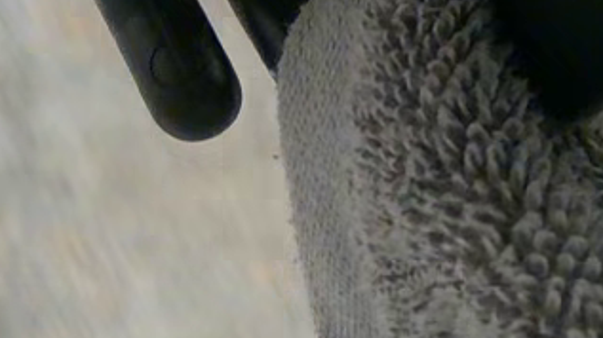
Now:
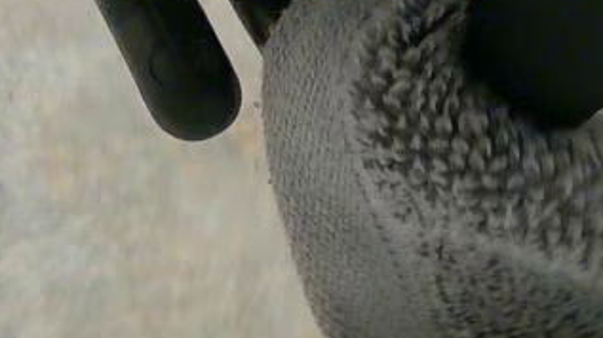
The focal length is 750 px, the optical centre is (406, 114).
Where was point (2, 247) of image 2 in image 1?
[41, 105]
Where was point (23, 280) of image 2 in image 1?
[64, 130]
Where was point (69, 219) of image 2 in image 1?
[92, 75]
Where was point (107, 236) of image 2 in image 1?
[128, 86]
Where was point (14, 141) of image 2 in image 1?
[31, 12]
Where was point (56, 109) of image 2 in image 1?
out of view
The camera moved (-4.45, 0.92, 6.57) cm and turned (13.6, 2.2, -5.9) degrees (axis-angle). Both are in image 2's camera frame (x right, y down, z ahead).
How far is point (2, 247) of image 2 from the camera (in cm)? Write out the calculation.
Same point in image 1: (41, 105)
Lens distortion: small
With the camera's turn undone = (41, 105) rotated by (-13.6, -2.2, 5.9) degrees = (-9, 246)
Shift in x = -9 - 2 = -11 px
Pixels from centre = -9 - 406 = -415 px
Depth = (focal length * move right - pixels from centre * move ahead) / shift = (750 * (-4.45) - (-415) * 6.57) / (-11) = (-3337.5 - (-2726.55)) / (-11) = -610.95 / (-11) = 55.5 cm
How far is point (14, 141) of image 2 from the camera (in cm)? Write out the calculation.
Same point in image 1: (31, 12)
Lens distortion: small
With the camera's turn undone = (31, 12) rotated by (-13.6, -2.2, 5.9) degrees = (2, 150)
Shift in x = 2 - 14 = -12 px
Pixels from centre = 2 - 406 = -404 px
Depth = (focal length * move right - pixels from centre * move ahead) / shift = (750 * (-4.45) - (-404) * 6.57) / (-12) = (-3337.5 - (-2654.28)) / (-12) = -683.22 / (-12) = 56.9 cm
